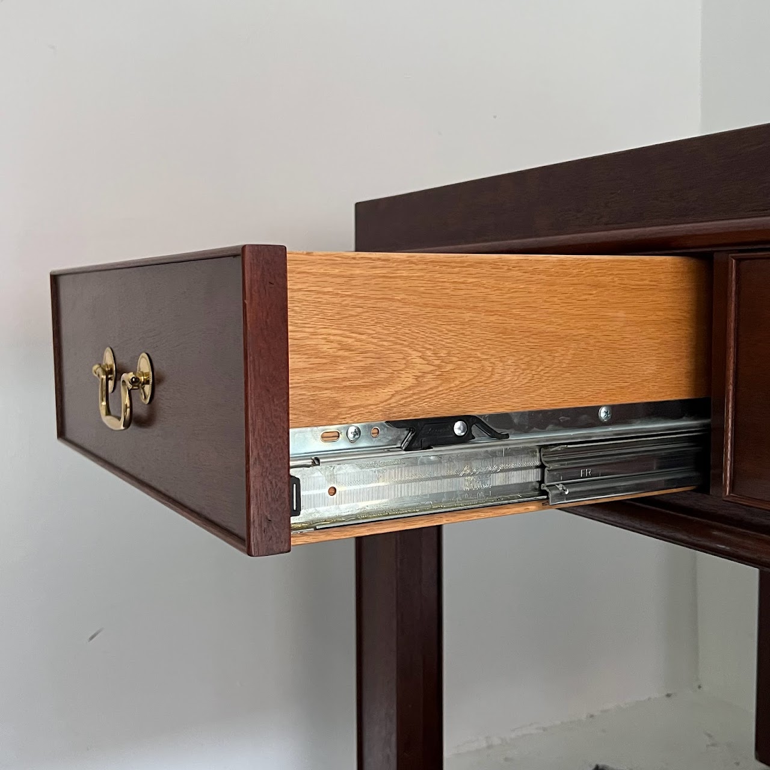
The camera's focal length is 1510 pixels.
How far does the black slide lever lie from the point of view of this shot in inches? Leave out the unit.
36.8

Find the depth of the brass bail handle. Use inches. Leave out the unit.
40.5

Say whether the open drawer is located less than 23 inches from the camera that shot this. (yes/no)
No

What distance is the point at column 454, row 351 from the camera at in inches? Leave out the unit.
36.4

In three-dimensional space, how far apart are the open drawer at column 384, row 384 and the point at column 454, row 351 in inches? Leave out the unit.
2.1

Work out how far the point at column 547, row 311 is from the camera's viewpoint. Use inches. Leave out the unit.
37.9

distance the black slide lever at column 442, row 431 and the brass bail handle at column 126, row 388
Use inches. Leave out the unit.
9.2

